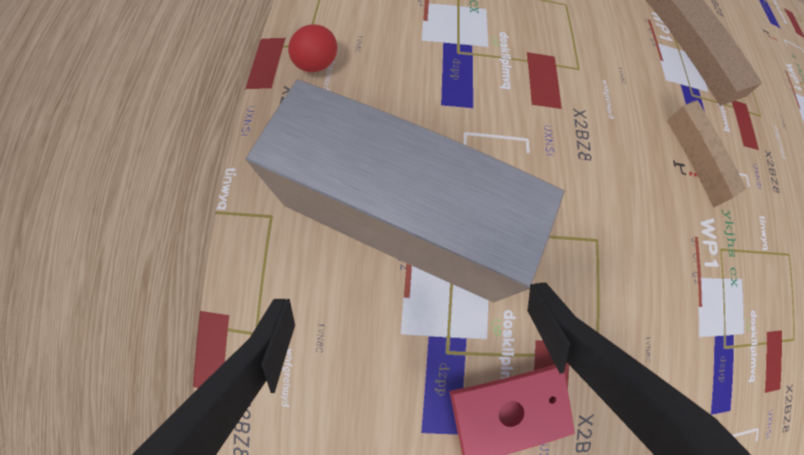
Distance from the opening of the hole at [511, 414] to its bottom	1.0 centimetres
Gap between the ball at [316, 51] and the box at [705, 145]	24.6 centimetres
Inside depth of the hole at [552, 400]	0.6 centimetres
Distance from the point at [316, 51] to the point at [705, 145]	27.3 centimetres
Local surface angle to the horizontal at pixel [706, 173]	90 deg
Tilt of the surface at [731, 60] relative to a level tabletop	0 deg
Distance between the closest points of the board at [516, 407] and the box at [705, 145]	17.1 centimetres
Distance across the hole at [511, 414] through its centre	1.5 centimetres
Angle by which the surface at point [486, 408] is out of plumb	90 deg
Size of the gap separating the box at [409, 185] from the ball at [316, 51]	4.8 centimetres
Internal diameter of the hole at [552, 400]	0.4 centimetres
